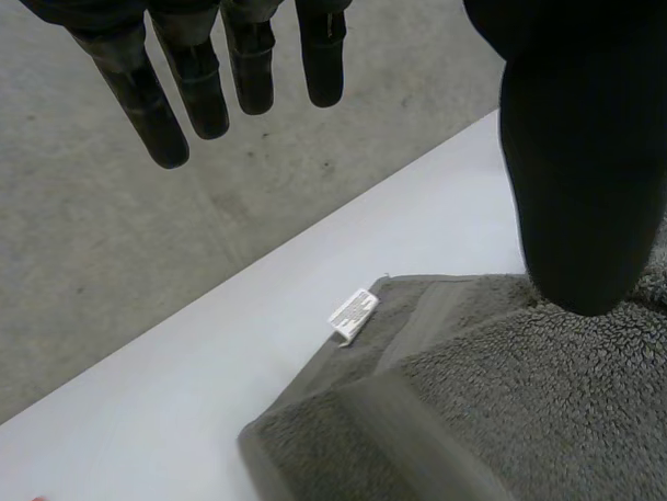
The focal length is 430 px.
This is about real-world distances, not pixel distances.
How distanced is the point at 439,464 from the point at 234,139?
1.871 feet

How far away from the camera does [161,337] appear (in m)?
0.58

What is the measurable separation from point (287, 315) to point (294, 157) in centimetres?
33.8

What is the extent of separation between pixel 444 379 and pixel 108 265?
53.4 cm

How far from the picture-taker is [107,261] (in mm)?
599

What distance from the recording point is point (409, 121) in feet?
2.67

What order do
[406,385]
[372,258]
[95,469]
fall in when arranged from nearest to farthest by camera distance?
[406,385] → [95,469] → [372,258]

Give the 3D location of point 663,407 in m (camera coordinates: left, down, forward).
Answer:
(-0.134, 0.064, 0.175)

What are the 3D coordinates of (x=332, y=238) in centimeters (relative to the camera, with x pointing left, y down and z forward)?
(0.2, -1.8, 62.6)

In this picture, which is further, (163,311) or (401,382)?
(163,311)

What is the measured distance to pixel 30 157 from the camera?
0.54 metres

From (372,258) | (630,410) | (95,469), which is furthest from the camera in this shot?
(372,258)

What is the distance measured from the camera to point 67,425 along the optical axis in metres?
0.46

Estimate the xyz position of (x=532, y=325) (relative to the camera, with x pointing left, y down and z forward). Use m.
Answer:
(-0.096, 0.036, 0.208)

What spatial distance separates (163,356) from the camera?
0.51 metres

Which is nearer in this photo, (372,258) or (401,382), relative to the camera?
(401,382)

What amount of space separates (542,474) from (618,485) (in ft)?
0.09

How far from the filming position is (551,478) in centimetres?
18.2

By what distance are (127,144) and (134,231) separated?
0.402 ft

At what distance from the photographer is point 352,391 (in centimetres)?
24.2

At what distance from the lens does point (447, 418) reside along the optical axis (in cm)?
21.1

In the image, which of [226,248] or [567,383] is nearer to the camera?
[567,383]

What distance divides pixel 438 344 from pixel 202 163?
517 mm
